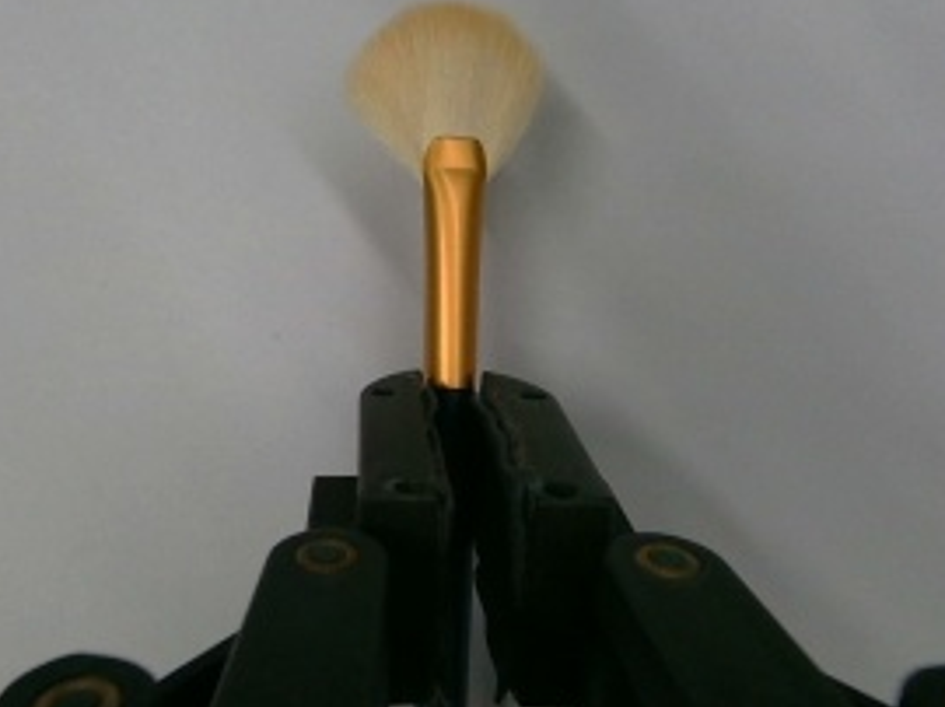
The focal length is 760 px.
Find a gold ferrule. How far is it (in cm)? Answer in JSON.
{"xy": [453, 169], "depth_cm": 9.3}
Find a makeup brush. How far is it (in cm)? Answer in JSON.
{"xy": [442, 71], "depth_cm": 9.6}
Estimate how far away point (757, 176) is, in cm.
12.2
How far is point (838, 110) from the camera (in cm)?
12.3
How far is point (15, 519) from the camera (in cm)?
12.4
